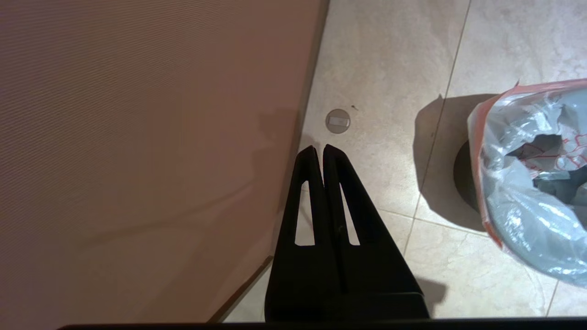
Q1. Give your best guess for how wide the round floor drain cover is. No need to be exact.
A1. 0.06 metres

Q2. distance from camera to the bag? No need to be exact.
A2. 0.40 metres

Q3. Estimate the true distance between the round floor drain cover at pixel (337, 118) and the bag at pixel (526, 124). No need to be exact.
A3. 0.38 metres

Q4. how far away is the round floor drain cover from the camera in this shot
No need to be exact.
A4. 0.72 metres

